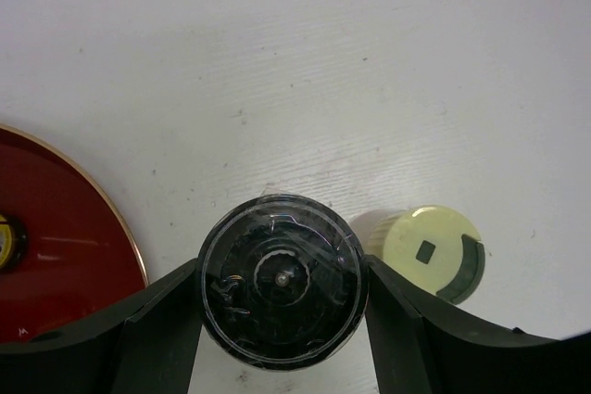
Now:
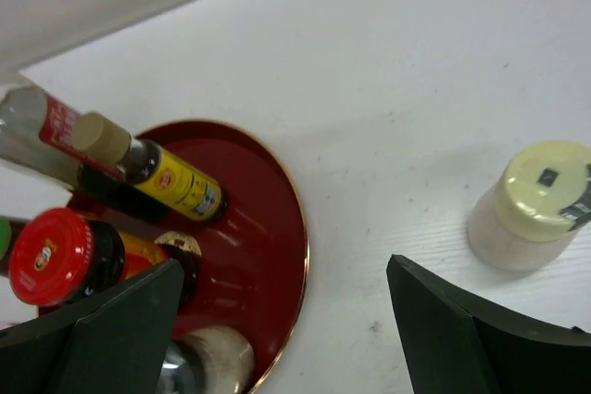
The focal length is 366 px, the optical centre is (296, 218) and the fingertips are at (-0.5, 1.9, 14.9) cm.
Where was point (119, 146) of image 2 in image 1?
out of view
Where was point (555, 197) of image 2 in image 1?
[434, 276]
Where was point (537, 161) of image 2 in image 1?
[415, 234]
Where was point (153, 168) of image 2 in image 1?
out of view
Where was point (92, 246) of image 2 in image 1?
out of view
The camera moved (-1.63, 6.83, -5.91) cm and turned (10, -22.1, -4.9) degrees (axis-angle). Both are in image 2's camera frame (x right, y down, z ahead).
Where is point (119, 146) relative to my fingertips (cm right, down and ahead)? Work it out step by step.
Same point in image 1: out of view, so can't triangulate
Depth by eye: about 24.2 cm
Right of the camera = (x - centre x) * depth / focal length = (119 - 296) * 24.2 / 366 = -11.7 cm
Down from the camera = (y - centre y) * depth / focal length = (146 - 218) * 24.2 / 366 = -4.8 cm
From the fingertips = (right, down, depth) - fingertips = (-11.7, -4.8, 24.2) - (-0.5, 1.9, 14.9) = (-11.2, -6.7, 9.3) cm
Between the fingers? no
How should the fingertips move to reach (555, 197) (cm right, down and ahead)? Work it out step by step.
Same point in image 1: (434, 276)
Lens distortion: small
Corrected for the turn = (434, 276) rotated by (-10, 22.1, 4.9) degrees = (639, 395)
Parallax in y = 395 - 197 = 198 px
Pixels from centre = 395 - 218 = 177 px
Depth = (focal length * move down - pixels from centre * move ahead) / parallax = (366 * 6.83 - 177 * (-5.91)) / 198 = (2499.78 - (-1046.07)) / 198 = 3545.85 / 198 = 17.9 cm
Right of the camera: about 12.9 cm
Down from the camera: about -1.0 cm
From the fingertips = (right, down, depth) - fingertips = (12.9, -1.0, 17.9) - (-0.5, 1.9, 14.9) = (13.4, -2.9, 3.0) cm
Between the fingers? no
